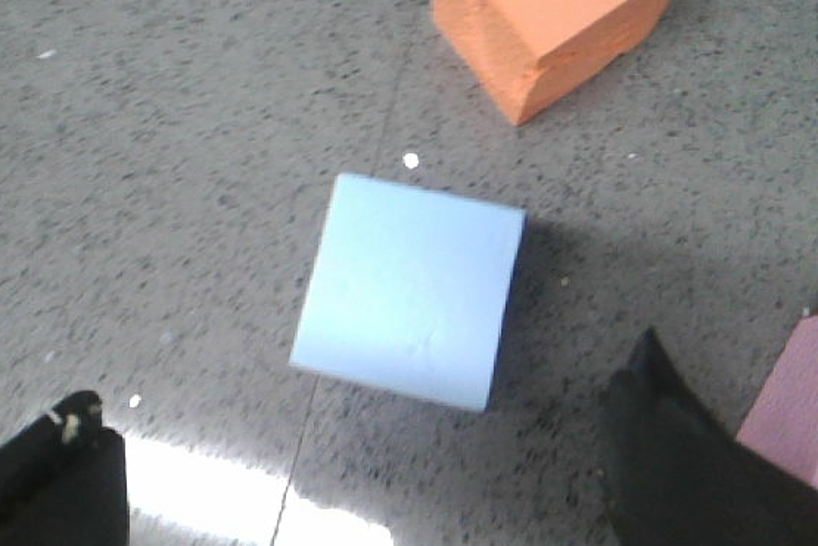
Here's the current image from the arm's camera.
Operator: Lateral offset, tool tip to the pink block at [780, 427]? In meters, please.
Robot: 0.132 m right.
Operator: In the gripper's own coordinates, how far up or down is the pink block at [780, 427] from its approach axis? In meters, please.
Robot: 0.063 m down.
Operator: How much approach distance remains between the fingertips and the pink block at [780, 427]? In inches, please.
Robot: 3.8 in.
